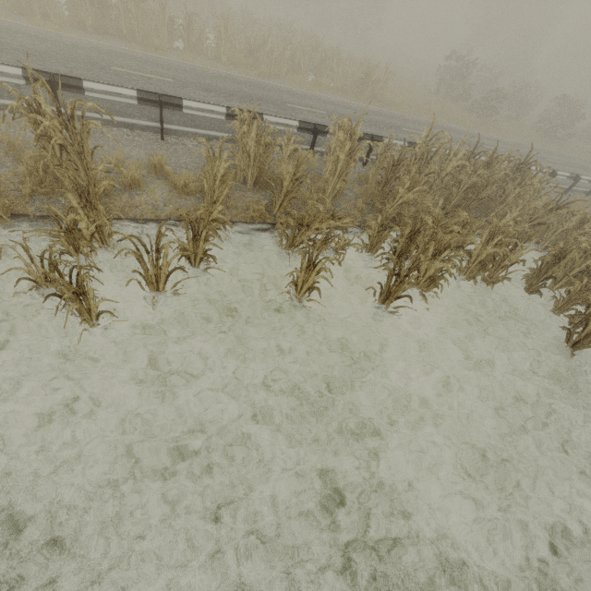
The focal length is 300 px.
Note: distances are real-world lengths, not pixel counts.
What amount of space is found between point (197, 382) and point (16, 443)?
196 centimetres

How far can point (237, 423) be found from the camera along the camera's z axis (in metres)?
3.98

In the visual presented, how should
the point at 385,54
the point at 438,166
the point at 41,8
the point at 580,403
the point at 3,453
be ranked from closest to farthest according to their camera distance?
1. the point at 3,453
2. the point at 580,403
3. the point at 438,166
4. the point at 41,8
5. the point at 385,54

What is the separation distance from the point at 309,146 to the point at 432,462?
8.83m

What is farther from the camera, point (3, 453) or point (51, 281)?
point (51, 281)

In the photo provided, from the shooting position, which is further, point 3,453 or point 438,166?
point 438,166

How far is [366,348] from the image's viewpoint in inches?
216

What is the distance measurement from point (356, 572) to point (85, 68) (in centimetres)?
1279

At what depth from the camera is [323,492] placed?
368 cm

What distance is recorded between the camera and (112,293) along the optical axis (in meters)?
4.87

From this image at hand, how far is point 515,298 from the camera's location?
750 centimetres

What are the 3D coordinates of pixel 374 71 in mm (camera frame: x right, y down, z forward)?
(4567, -12954, 17094)

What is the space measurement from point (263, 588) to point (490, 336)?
6.05 metres

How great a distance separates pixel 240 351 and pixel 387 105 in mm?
19949

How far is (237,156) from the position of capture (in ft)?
21.6

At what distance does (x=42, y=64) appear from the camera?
7.89 metres

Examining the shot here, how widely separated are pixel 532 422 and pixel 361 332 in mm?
3207

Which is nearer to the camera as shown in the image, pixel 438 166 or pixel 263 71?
pixel 438 166

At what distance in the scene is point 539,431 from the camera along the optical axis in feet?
16.3

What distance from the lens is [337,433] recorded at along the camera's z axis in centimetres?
424

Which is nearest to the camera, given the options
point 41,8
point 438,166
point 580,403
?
point 580,403

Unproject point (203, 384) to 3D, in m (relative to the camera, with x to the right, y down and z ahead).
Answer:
(-1.31, 1.27, 4.22)

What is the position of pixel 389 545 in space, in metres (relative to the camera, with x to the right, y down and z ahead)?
(1.11, 2.95, 3.49)
